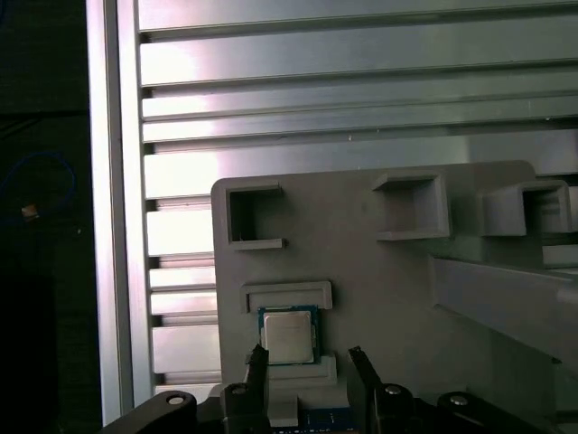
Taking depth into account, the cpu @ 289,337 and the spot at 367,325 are 53 millimetres apart.
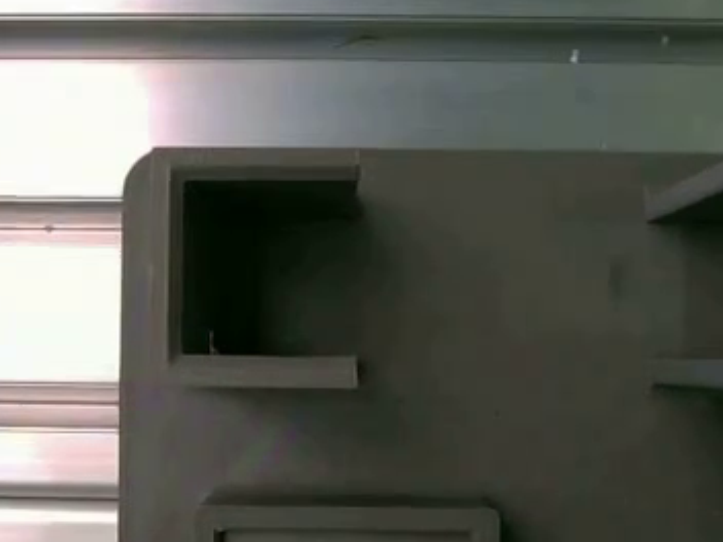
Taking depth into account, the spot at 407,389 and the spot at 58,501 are 79 millimetres apart.
